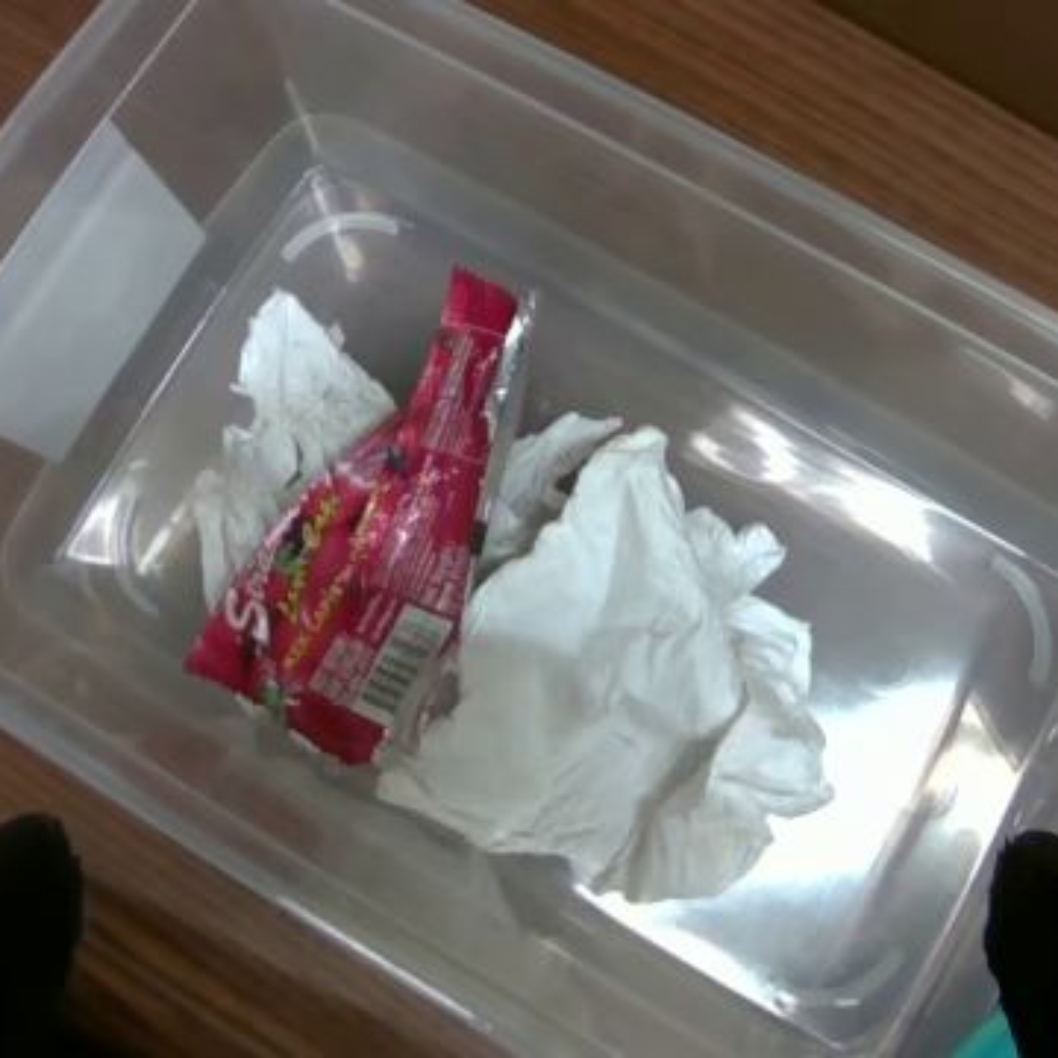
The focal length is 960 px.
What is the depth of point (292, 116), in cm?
28.8
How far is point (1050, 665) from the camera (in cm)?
29.1
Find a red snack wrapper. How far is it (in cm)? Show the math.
Position in the image: (336, 621)
Opposite edges: (285, 714), (508, 340)
Apparent size = sqrt((508 - 285)^2 + (714 - 340)^2) = 435 px
Real size ≈ 11.8 cm
Distance from the camera = focal length * real size / apparent size = 960 * 11.8 / 435 = 26.0 cm
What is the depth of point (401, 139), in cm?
27.7
